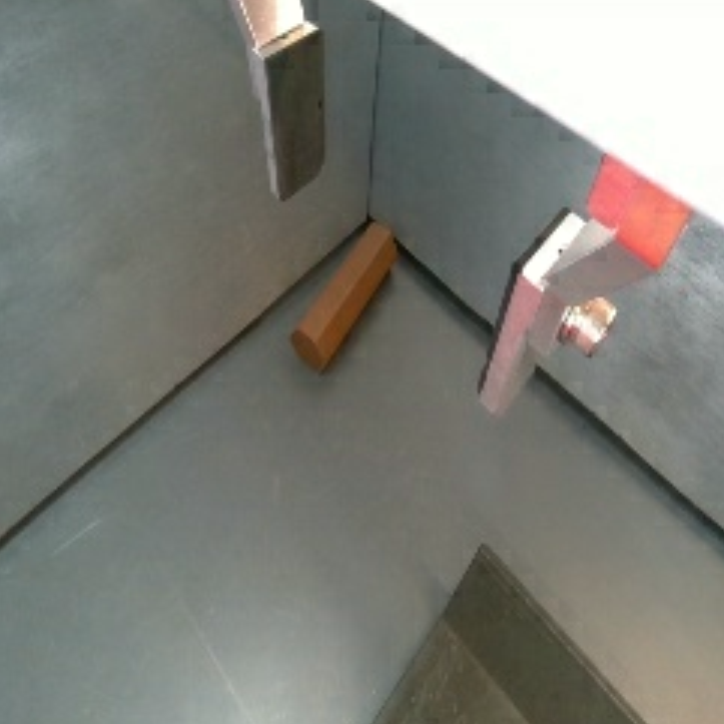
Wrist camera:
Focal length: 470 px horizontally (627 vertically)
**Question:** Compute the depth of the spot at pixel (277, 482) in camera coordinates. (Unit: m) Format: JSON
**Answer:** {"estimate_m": 0.305}

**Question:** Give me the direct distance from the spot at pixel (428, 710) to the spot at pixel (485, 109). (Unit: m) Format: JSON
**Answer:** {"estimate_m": 0.307}

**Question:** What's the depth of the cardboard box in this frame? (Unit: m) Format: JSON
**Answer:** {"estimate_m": null}

